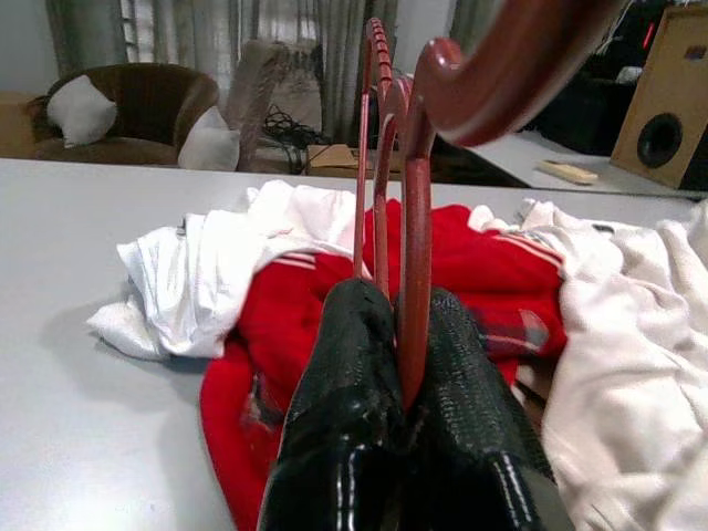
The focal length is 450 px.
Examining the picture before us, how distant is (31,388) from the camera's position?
0.883 feet

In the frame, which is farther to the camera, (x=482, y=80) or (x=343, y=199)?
(x=343, y=199)

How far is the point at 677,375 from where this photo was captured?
0.797 ft

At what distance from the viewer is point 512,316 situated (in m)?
0.262

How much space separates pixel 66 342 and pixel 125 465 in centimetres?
12.4

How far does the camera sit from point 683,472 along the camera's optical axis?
7.81 inches

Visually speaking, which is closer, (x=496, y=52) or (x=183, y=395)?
(x=496, y=52)

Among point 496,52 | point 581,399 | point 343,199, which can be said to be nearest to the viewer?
point 496,52

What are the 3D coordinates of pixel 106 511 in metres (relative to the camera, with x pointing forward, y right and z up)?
(0.209, -0.116, -0.116)

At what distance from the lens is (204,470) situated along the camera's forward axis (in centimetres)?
23.2

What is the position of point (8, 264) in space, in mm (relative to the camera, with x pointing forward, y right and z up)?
(390, -305, -2)

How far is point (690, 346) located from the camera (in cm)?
26.9

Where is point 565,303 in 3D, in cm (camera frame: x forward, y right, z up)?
(26.9, 12.6, -2.5)

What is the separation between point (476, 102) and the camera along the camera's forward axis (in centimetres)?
5.2

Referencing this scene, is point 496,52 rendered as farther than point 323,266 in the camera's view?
No

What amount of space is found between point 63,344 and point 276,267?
157 mm

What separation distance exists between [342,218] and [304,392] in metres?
0.358

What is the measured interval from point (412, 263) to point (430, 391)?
0.059ft

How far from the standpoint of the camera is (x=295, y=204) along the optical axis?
458 millimetres

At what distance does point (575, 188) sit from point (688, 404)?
72.4 cm

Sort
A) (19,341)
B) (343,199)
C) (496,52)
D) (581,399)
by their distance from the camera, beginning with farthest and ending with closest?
(343,199) > (19,341) > (581,399) > (496,52)

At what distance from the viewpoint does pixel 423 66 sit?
6.4 cm

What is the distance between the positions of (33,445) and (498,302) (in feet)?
0.881
